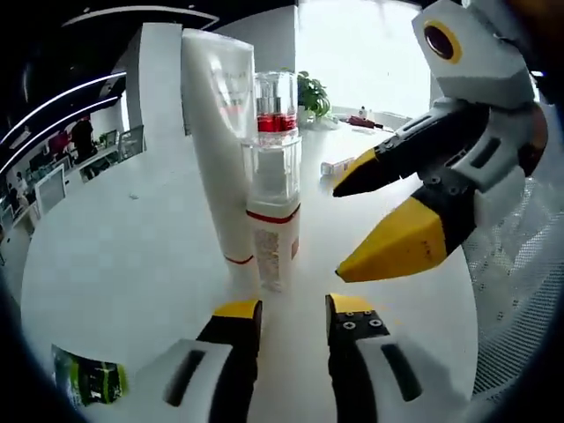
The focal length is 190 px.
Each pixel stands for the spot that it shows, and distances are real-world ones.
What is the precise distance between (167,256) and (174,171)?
31.4 cm

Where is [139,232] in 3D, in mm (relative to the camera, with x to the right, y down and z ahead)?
(-211, 30, 209)

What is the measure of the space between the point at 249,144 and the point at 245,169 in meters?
0.01

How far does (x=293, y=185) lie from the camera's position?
4.03 inches

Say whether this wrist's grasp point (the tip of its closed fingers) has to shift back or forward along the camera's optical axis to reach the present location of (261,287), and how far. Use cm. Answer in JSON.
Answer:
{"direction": "forward", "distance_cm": 2.7}

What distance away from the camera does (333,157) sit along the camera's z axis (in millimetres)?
460

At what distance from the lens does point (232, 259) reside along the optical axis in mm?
136

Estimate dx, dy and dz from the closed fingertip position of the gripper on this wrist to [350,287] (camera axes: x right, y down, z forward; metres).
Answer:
(0.061, 0.017, 0.025)

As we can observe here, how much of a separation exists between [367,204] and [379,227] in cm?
21.2

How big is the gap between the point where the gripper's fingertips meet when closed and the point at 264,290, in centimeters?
3.4

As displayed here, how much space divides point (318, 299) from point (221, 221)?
10.0 centimetres

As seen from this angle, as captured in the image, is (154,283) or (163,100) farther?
(163,100)

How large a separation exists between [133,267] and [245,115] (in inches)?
8.06

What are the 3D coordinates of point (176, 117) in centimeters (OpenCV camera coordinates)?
(-164.1, -142.3, 220.3)

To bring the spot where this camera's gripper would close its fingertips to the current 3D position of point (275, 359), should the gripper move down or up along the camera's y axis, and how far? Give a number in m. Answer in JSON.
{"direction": "down", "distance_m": 0.052}

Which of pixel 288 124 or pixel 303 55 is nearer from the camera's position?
pixel 288 124

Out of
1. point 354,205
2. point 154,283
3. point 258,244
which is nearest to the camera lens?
point 258,244

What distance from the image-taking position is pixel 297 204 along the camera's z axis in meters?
0.11

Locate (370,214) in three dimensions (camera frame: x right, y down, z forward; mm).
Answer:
(120, 4, 243)

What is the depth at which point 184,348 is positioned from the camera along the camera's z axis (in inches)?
1.81

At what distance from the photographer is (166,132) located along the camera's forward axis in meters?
2.15

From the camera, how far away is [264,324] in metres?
0.12

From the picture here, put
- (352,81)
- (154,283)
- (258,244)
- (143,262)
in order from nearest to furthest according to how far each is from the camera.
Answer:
1. (258,244)
2. (154,283)
3. (143,262)
4. (352,81)

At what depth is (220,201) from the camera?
10.5cm

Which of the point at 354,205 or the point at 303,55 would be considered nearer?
the point at 354,205

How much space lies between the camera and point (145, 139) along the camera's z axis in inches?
74.16

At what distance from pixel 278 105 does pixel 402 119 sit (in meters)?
2.39
